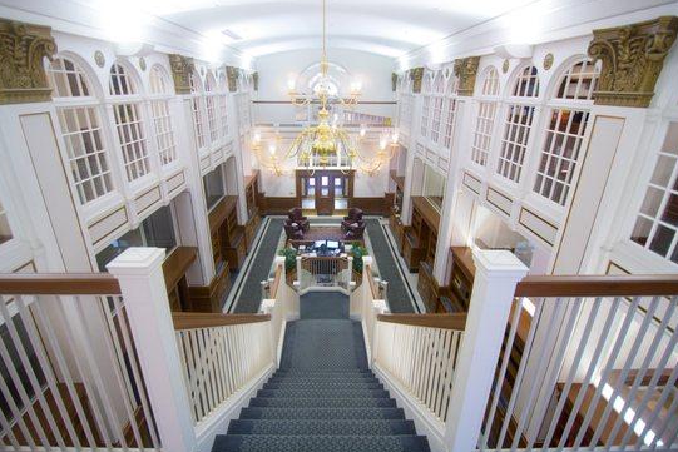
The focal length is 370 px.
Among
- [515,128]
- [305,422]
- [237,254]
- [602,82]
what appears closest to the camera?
[305,422]

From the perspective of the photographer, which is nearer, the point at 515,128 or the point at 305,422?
the point at 305,422

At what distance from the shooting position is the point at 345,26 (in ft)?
28.5

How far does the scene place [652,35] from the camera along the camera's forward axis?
313 centimetres

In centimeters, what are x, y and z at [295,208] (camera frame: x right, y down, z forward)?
(-164, -65, 1360)

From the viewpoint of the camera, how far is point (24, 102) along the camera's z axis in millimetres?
3152

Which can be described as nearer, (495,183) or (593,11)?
(593,11)

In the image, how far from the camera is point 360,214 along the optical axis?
12.9 metres

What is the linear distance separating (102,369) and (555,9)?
6579 millimetres

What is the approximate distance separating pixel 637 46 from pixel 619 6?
18.8 inches

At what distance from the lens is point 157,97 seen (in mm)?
5884

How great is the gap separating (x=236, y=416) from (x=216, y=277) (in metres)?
5.88

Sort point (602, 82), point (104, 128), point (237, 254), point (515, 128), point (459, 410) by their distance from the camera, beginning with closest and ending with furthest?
point (459, 410) < point (602, 82) < point (104, 128) < point (515, 128) < point (237, 254)

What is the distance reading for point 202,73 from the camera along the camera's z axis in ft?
26.2

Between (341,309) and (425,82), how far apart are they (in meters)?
6.36

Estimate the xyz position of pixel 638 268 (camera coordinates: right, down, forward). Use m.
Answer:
(2.62, 0.37, 3.33)

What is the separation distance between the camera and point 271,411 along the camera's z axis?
10.7 feet

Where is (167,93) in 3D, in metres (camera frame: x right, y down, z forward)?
(-2.98, -2.30, 6.29)

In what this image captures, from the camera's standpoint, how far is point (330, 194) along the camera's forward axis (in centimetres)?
1469

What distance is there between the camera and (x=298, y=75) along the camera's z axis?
14.2 m

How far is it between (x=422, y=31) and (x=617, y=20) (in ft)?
16.4

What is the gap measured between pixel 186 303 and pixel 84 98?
195 inches
